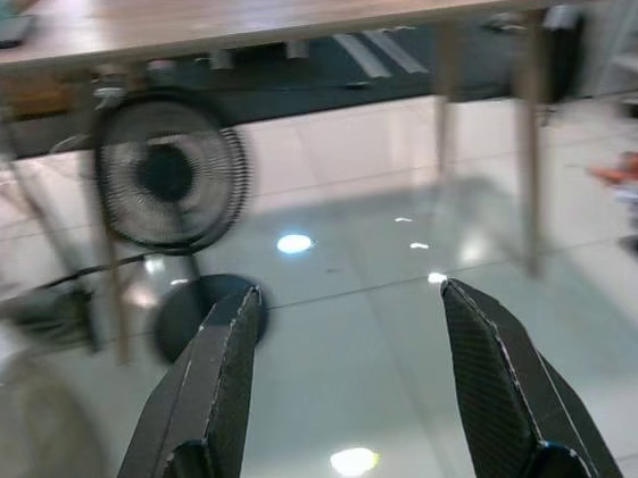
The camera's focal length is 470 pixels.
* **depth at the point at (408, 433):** 847 mm
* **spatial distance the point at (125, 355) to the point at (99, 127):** 496 mm
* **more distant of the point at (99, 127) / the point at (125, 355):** the point at (125, 355)
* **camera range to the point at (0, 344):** 669 mm
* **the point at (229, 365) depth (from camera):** 80 mm
